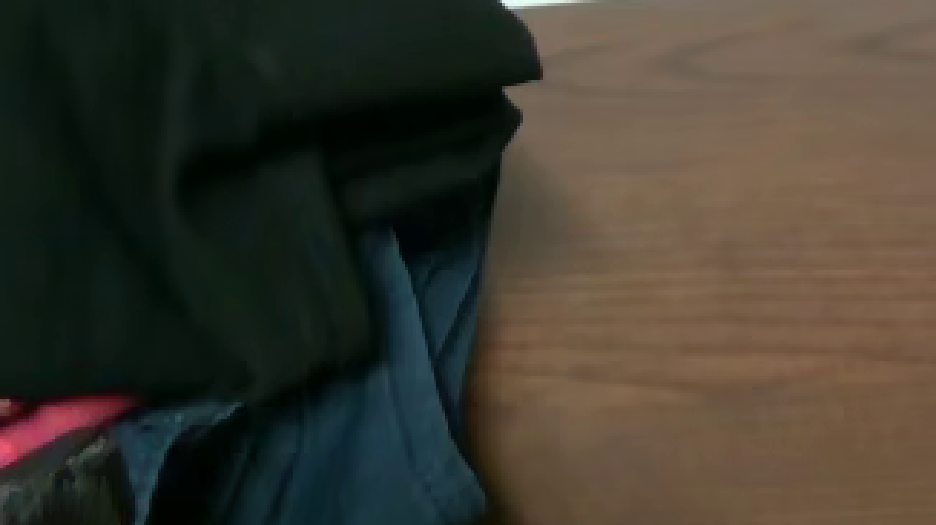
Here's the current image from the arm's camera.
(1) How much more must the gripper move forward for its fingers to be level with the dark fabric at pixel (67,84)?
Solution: 4.6in
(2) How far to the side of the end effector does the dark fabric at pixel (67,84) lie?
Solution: left 4.4in
